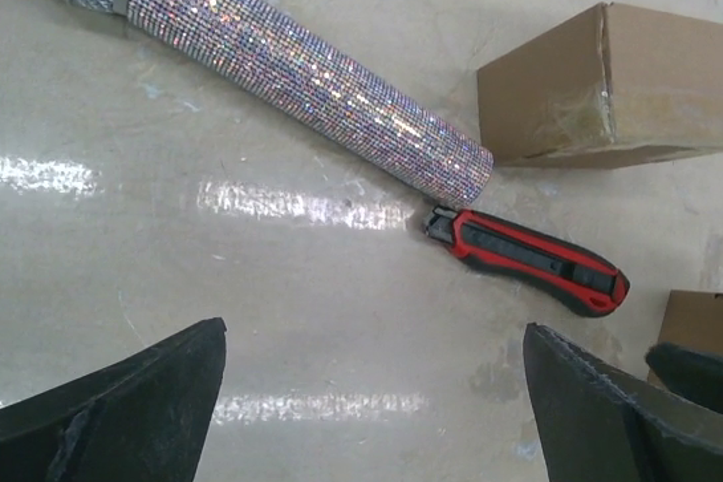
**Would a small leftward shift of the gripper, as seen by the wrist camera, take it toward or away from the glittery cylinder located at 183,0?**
toward

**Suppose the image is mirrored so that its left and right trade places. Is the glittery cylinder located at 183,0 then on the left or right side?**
right

